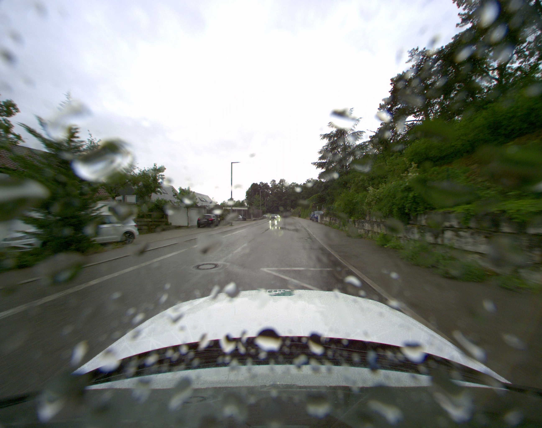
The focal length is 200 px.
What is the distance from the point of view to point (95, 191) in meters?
7.55

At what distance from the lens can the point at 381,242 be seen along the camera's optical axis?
8540 millimetres

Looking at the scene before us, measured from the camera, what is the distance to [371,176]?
60.0ft

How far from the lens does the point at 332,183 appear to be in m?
26.1

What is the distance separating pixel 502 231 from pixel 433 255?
137 cm

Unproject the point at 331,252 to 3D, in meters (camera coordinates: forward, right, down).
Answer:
(7.81, 2.19, 1.53)

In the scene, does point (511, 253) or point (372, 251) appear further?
point (372, 251)

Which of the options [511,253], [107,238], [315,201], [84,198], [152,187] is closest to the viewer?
[511,253]

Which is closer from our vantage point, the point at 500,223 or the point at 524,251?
the point at 524,251

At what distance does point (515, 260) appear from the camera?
3909 millimetres

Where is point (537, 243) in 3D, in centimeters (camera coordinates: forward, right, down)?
(357, 462, 53)

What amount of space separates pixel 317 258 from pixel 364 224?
231 inches

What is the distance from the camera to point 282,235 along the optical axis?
47.7 feet

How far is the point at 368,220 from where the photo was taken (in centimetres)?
1095

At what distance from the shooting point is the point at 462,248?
16.2 feet

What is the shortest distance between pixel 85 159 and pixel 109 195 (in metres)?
1.40

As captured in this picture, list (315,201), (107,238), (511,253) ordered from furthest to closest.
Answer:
(315,201), (107,238), (511,253)

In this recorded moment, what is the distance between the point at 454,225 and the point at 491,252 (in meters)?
1.25

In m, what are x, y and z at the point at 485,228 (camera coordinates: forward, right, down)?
(4.59, 4.77, 0.35)

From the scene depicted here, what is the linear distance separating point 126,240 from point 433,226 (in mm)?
12915

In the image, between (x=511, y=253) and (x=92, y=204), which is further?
(x=92, y=204)

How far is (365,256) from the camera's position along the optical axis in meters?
6.78

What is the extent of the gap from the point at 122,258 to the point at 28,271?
2046 mm
